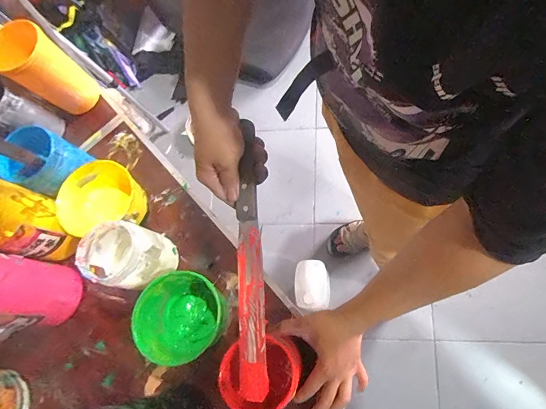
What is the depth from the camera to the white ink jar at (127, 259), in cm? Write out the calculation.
Edge pixels: (75, 254), (179, 254)
Actual span across the view ~ 14.3 cm
Apparent span = 179 - 75 = 104 px
Focal length ~ 320 px
Distance = focal length * actual span / apparent span = 320 * 14.3 / 104 = 44.0 cm
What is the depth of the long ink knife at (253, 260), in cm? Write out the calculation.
Edge pixels: (249, 121), (255, 401)
Actual span across the view ~ 32.7 cm
Apparent span = sqrt((255 - 249)**2 + (401 - 121)**2) = 280 px
Distance = focal length * actual span / apparent span = 320 * 32.7 / 280 = 37.4 cm
